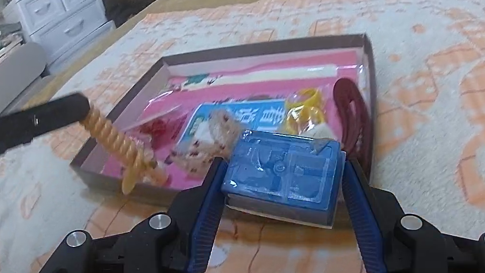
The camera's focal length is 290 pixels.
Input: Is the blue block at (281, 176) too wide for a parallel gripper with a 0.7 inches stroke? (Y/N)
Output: Y
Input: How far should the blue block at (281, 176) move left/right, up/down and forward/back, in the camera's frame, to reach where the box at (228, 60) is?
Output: 3.0 inches left / 2.9 inches up / 11.7 inches forward
